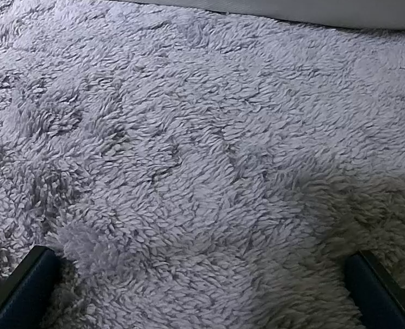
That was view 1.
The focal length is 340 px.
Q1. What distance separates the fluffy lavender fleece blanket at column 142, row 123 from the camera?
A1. 135 millimeters.

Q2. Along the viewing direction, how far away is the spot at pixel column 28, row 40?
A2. 171 millimeters.

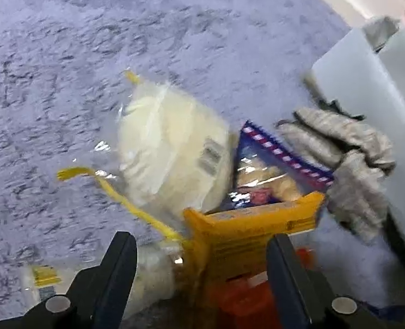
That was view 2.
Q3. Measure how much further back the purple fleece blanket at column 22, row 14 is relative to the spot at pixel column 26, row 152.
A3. 37 millimeters.

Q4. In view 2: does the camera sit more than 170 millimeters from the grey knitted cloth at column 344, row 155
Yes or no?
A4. Yes.

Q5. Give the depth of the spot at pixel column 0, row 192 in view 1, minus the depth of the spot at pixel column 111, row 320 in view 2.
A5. 30 millimeters.

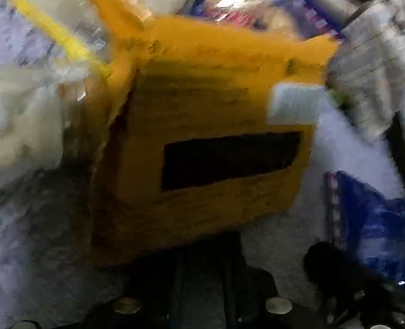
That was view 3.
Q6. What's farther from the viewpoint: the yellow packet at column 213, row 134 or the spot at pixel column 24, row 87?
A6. The yellow packet at column 213, row 134.

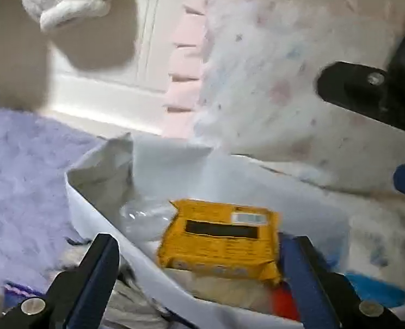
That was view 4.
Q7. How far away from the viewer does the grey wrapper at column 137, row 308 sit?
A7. 254 millimeters.

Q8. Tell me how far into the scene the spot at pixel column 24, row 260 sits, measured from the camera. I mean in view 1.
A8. 91 millimeters.

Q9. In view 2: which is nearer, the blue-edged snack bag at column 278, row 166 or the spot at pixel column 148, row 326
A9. The spot at pixel column 148, row 326.

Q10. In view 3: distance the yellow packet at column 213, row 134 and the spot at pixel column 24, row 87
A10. 51 millimeters.

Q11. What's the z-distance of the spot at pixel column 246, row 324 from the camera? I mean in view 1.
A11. 88 millimeters.

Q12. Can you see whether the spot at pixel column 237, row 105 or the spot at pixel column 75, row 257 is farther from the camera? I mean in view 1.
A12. The spot at pixel column 237, row 105.

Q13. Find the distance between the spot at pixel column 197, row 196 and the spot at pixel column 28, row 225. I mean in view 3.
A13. 52 millimeters.

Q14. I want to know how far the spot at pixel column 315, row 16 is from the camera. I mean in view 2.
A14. 396 millimeters.

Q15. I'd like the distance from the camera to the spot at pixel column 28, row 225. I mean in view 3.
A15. 88 millimeters.

